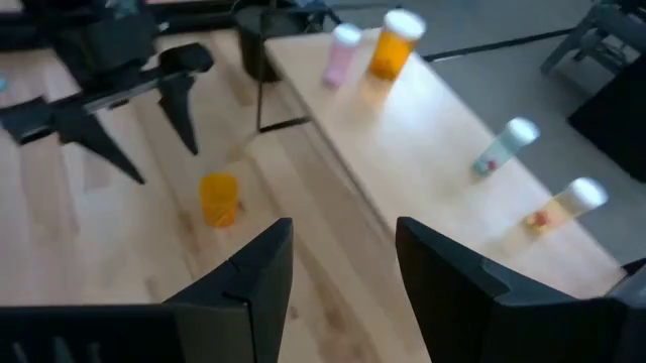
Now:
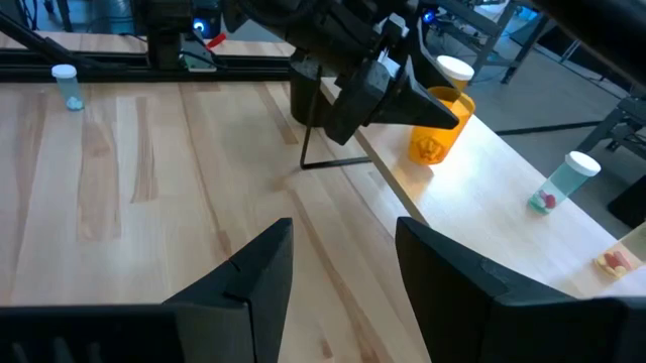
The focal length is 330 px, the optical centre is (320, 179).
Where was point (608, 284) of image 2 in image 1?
[533, 242]
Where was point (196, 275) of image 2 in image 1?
[163, 259]
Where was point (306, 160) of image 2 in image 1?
[262, 123]
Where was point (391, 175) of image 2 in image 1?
[339, 153]
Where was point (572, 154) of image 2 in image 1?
[514, 123]
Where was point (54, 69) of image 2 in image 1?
out of view
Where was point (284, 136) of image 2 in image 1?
[237, 97]
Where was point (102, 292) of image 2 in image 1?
[72, 288]
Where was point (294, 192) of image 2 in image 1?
[253, 160]
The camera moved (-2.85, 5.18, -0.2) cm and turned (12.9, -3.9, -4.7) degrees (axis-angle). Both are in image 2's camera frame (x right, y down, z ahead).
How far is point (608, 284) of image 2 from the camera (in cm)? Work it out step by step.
Match in image 1: (533, 242)
Lens distortion: small
With the camera's turn undone = (533, 242) rotated by (-12.9, 3.9, 4.7) degrees = (576, 351)
Disparity in y = 351 - 284 = 67 px
Pixels from centre = 351 - 179 = 172 px
Depth = (focal length × move down - pixels from centre × move ahead) / disparity = (330 × 5.18 - 172 × (-0.2)) / 67 = (1709.4 - (-34.4)) / 67 = 1743.8 / 67 = 26.0 cm
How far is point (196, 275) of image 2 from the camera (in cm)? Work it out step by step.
Match in image 1: (163, 259)
Lens distortion: small
With the camera's turn undone = (163, 259) rotated by (-12.9, 3.9, 4.7) degrees = (169, 326)
Disparity in y = 326 - 275 = 51 px
Pixels from centre = 326 - 179 = 147 px
Depth = (focal length × move down - pixels from centre × move ahead) / disparity = (330 × 5.18 - 147 × (-0.2)) / 51 = (1709.4 - (-29.4)) / 51 = 1738.8 / 51 = 34.1 cm
